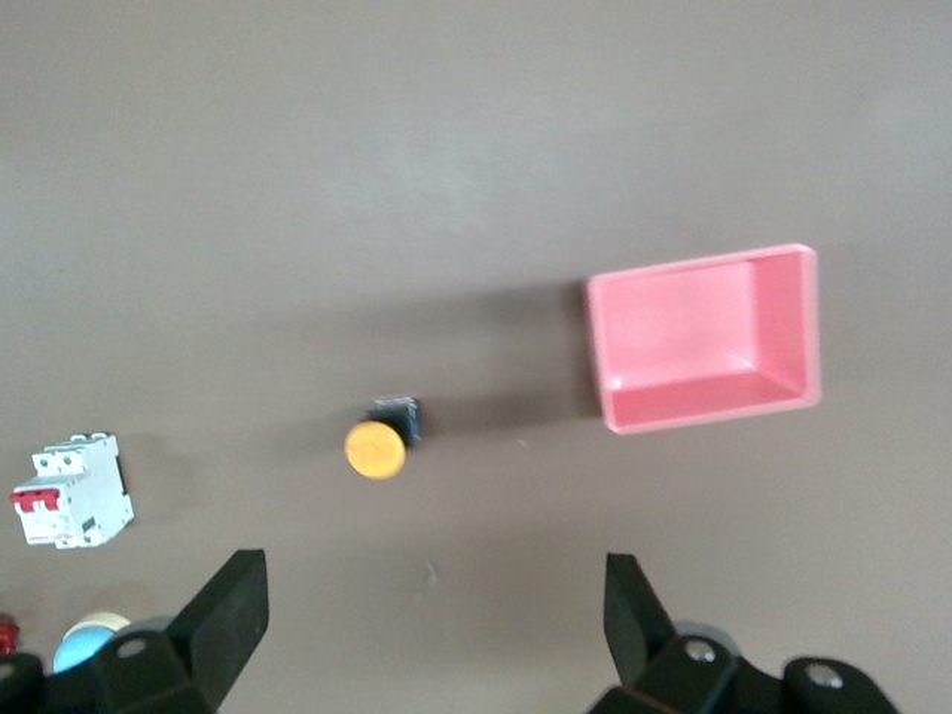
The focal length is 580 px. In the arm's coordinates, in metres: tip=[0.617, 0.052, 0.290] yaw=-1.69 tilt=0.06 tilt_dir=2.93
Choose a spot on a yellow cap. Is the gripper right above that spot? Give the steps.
Yellow cap: at (375, 449)
Where the gripper would land: (464, 368)
Error right in the image ~ -0.060 m
Error up in the image ~ -0.041 m
Image right, in the arm's axes = (cos(yaw), sin(yaw)) = (cos(-1.69), sin(-1.69)) = (-0.119, -0.993)
Image up, in the arm's axes = (-sin(yaw), cos(yaw)) = (0.993, -0.119)
Move = error right * image right + error up * image up = -0.060 * (-0.119, -0.993) + (-0.041) * (0.993, -0.119) = (-0.034, 0.064) m
Target = tip + move = (0.617, 0.052) + (-0.034, 0.064) = (0.583, 0.116) m
Distance to move = sqrt((-0.034)**2 + 0.064**2) = 0.072 m
Lined up (within 0.02 m)? 0.072 >= 0.02, so no
